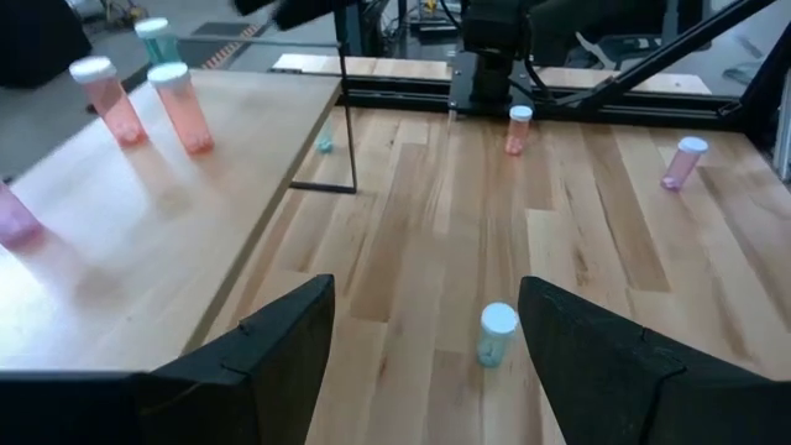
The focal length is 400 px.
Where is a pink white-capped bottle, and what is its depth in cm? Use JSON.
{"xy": [168, 74], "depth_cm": 29.8}
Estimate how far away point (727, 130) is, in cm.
56.7
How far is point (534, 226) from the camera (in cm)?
44.6
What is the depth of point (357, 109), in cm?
63.5
